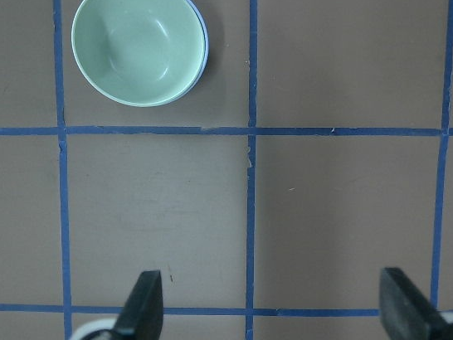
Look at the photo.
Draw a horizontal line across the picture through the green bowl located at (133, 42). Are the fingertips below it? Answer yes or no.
Yes.
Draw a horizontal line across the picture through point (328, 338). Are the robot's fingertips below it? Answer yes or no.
No.
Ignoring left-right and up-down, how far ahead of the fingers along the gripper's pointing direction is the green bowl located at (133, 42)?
The green bowl located at (133, 42) is 31.7 cm ahead.
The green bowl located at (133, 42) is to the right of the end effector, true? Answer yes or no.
No
